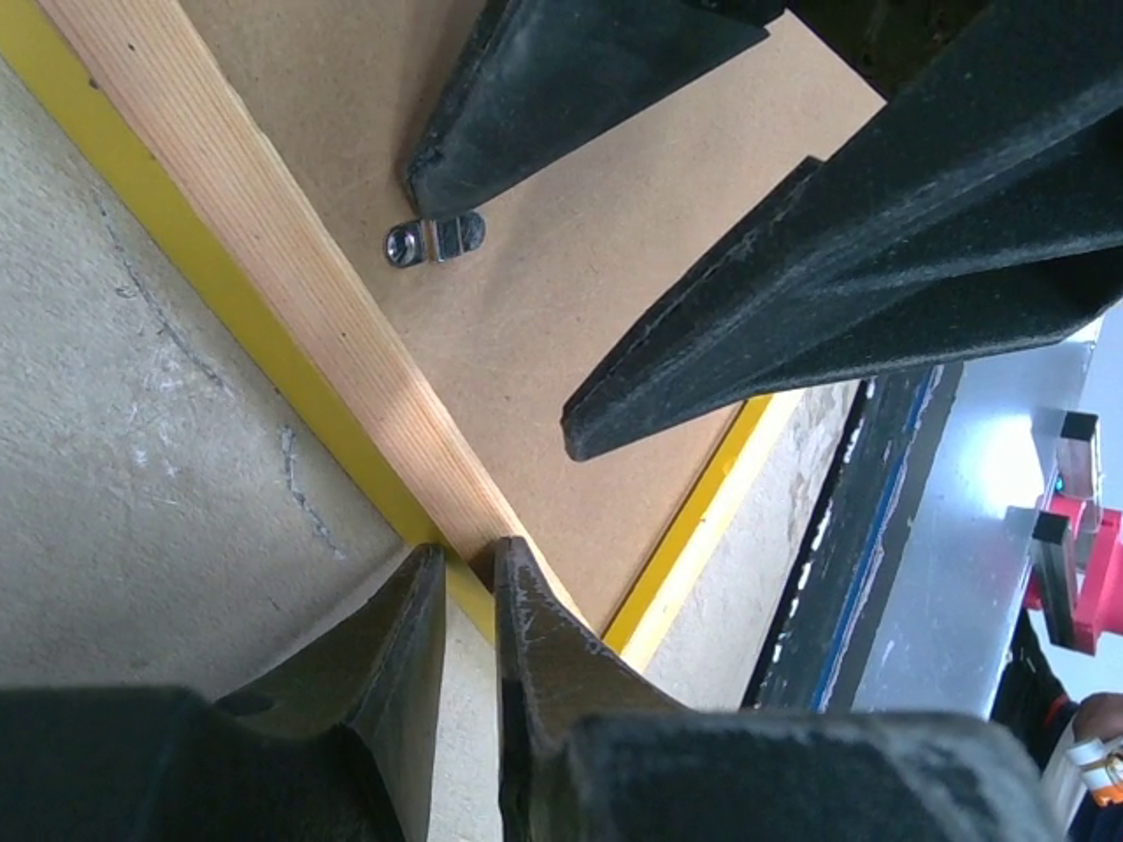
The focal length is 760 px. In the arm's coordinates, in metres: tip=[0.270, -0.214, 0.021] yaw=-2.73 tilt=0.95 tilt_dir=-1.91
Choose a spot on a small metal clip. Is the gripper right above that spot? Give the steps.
Small metal clip: at (425, 241)
Where the gripper would land: (425, 537)
Error right in the picture ≈ -0.007 m
Error up in the picture ≈ 0.060 m
Picture right, in the arm's axes = (cos(yaw), sin(yaw)) = (cos(-2.73), sin(-2.73)) = (-0.916, -0.400)
Picture up, in the arm's axes = (-sin(yaw), cos(yaw)) = (0.400, -0.916)
Move = error right · picture right + error up · picture up = -0.007 · (-0.916, -0.400) + 0.060 · (0.400, -0.916) = (0.030, -0.052) m
New position = tip + move = (0.270, -0.214) + (0.030, -0.052) = (0.300, -0.266) m
Distance to move = √(0.030² + (-0.052)²) = 0.060 m
Lined up (within 0.02 m)? 0.060 ≥ 0.02, so no
